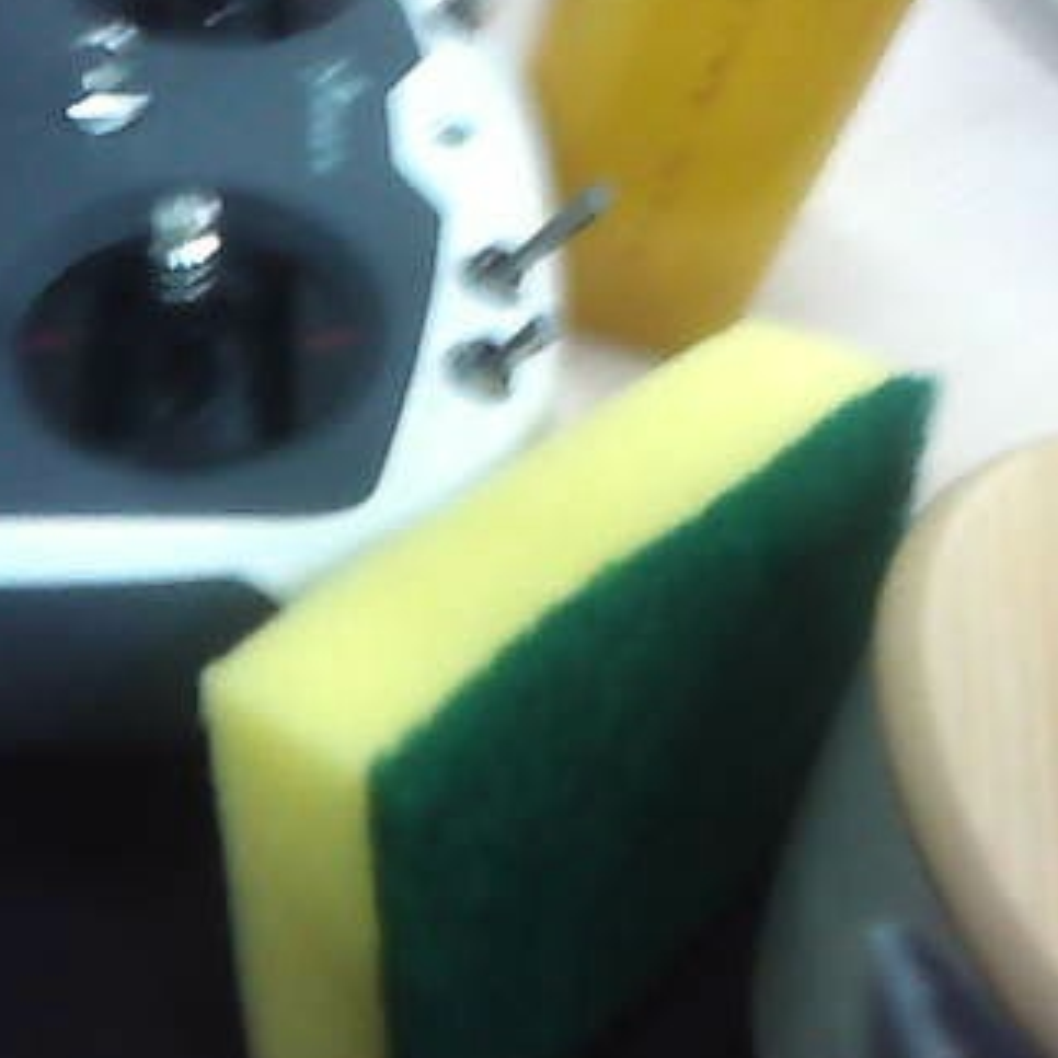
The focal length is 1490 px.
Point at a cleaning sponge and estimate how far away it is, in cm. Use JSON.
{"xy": [507, 757], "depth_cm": 15.5}
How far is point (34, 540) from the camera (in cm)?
17.7
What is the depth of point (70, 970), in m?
0.190
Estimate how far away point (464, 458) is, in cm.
19.2
